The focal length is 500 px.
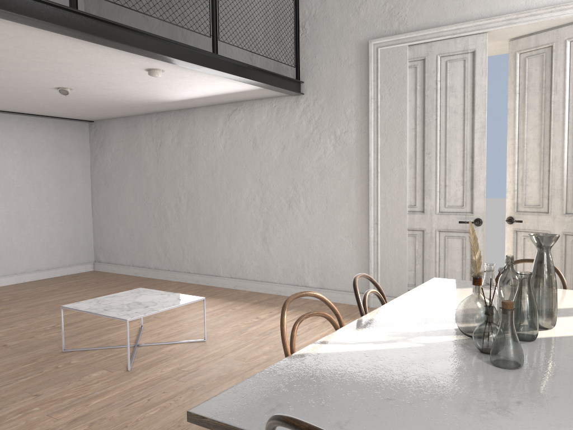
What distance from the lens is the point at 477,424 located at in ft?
4.03

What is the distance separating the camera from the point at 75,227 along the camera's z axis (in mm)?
8032

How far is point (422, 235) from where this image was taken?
5261 mm

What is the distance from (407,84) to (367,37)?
2.36 feet

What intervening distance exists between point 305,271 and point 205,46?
3313 millimetres

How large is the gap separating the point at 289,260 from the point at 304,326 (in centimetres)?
144

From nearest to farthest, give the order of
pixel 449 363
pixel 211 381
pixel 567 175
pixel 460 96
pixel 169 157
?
pixel 449 363
pixel 211 381
pixel 567 175
pixel 460 96
pixel 169 157

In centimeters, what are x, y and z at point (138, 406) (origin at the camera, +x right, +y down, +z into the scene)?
(-93, 118, 312)

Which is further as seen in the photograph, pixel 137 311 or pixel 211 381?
pixel 137 311

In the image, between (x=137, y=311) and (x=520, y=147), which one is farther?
(x=520, y=147)

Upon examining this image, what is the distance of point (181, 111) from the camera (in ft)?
23.0

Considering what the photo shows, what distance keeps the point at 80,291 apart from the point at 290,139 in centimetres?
344

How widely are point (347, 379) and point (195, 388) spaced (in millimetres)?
2135

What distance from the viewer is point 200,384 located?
136 inches

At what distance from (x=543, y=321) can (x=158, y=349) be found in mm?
3159

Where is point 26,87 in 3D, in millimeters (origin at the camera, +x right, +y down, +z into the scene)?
(-2776, -1412, 5301)

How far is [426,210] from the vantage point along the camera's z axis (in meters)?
5.20

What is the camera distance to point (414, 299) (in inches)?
101

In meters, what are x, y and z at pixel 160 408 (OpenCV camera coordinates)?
(-0.78, 1.18, 3.10)

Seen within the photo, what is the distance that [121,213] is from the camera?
7.87 meters

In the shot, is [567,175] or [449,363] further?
[567,175]

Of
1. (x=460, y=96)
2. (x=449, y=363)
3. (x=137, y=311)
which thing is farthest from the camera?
(x=460, y=96)

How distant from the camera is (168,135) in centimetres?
718
